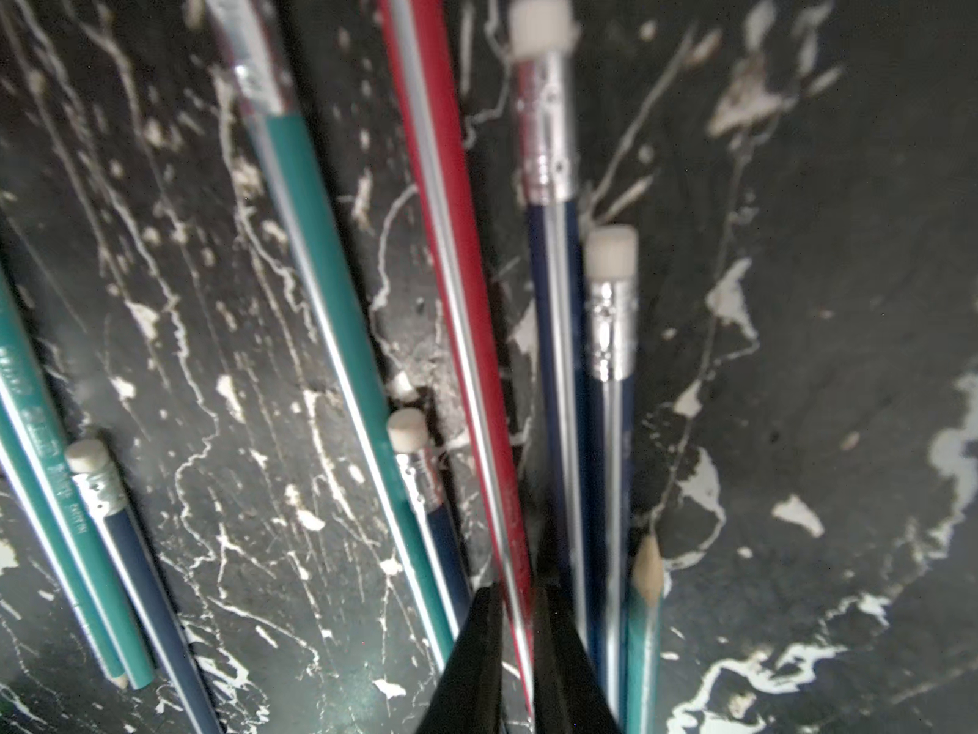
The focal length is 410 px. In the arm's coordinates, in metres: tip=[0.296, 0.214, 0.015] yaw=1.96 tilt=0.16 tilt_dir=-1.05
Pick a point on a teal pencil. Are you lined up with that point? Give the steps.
Teal pencil: pixel (58, 490)
Where the gripper would land: (522, 606)
Offset right in the image ~ -0.120 m
Offset up in the image ~ 0.015 m
Image right, in the arm's axes = (cos(yaw), sin(yaw)) = (cos(1.96), sin(1.96)) = (-0.379, 0.925)
Image up, in the arm's axes = (-sin(yaw), cos(yaw)) = (-0.925, -0.379)
Move = offset right * image right + offset up * image up = -0.120 * (-0.379, 0.925) + 0.015 * (-0.925, -0.379) = (0.032, -0.117) m
Goal = tip + move = (0.296, 0.214) + (0.032, -0.117) = (0.328, 0.097) m
Length of the move = sqrt(0.032**2 + (-0.117)**2) = 0.121 m
Lined up (within 0.02 m)? 0.121 >= 0.02, so no
